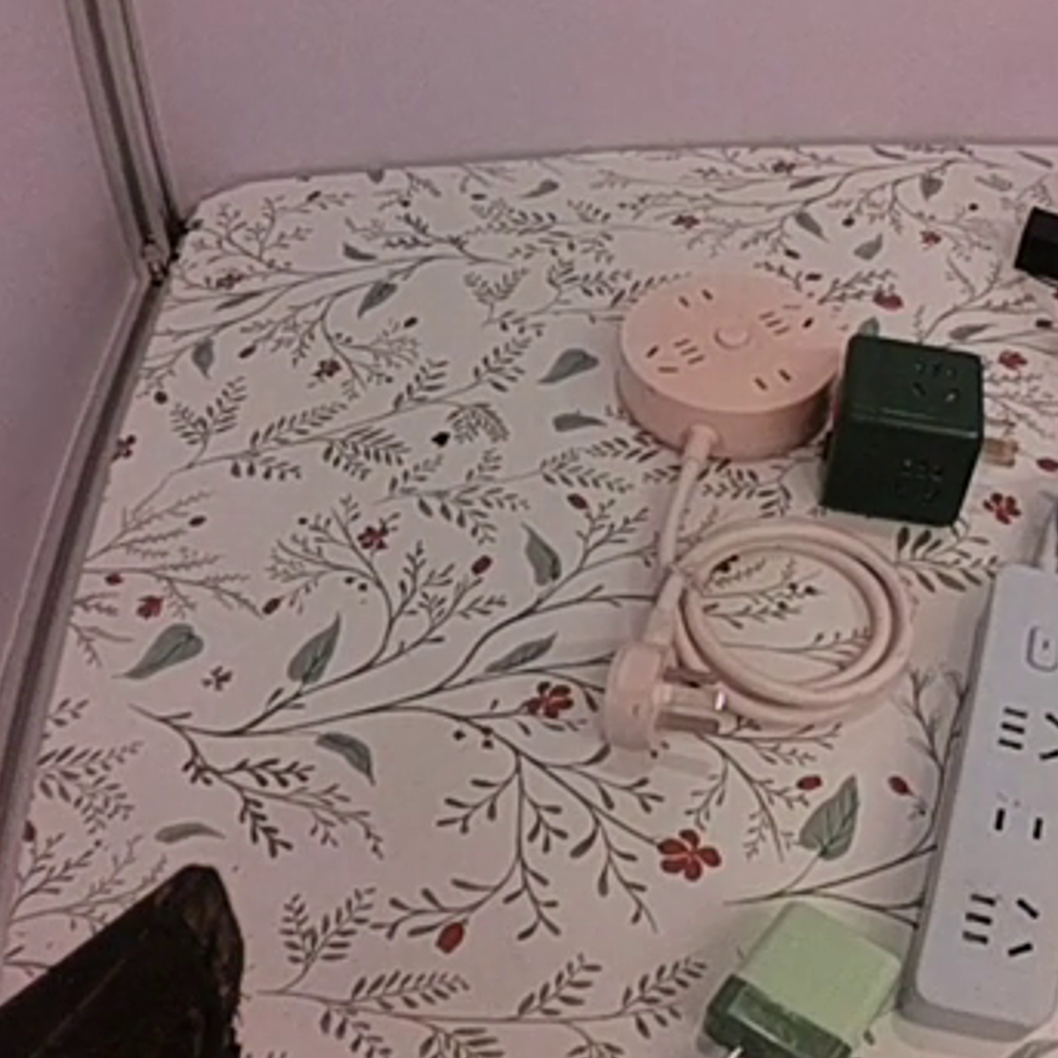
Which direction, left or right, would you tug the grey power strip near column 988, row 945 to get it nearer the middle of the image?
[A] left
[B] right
[A] left
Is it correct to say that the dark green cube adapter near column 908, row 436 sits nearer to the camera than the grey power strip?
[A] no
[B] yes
[A] no
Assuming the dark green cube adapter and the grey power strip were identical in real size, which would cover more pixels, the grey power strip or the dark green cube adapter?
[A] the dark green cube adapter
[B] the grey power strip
[B] the grey power strip
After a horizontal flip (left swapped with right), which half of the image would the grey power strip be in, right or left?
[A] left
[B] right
[A] left
